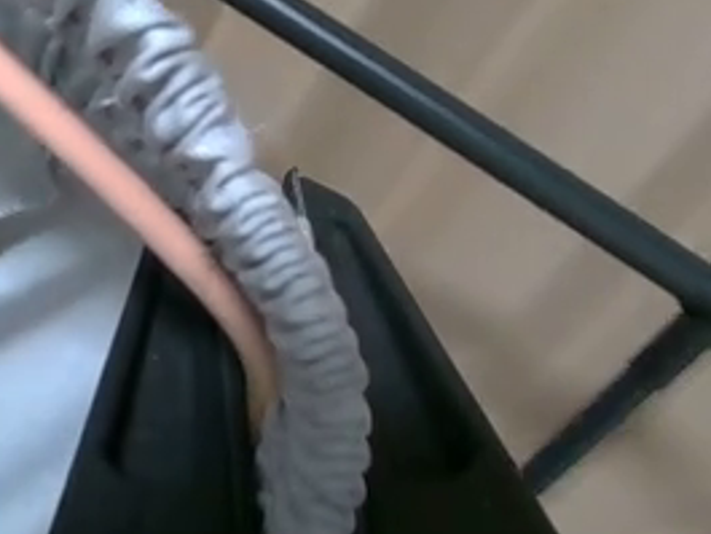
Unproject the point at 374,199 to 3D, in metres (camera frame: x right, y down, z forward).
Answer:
(0.014, -0.057, 0.762)

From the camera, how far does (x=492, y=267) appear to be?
77.4 centimetres

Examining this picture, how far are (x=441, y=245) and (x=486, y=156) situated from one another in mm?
372

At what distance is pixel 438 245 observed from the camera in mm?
775

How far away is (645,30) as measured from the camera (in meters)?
0.643

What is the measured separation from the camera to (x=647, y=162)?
27.65 inches

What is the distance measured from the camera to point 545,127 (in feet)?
2.306

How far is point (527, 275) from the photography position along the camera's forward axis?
772mm

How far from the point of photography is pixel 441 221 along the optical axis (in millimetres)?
762

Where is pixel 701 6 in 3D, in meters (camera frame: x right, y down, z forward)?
(0.228, -0.175, 0.631)

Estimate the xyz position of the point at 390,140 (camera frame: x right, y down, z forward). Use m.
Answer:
(0.026, -0.104, 0.733)

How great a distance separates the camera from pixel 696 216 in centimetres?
72.4

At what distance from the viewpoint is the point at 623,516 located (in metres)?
0.911
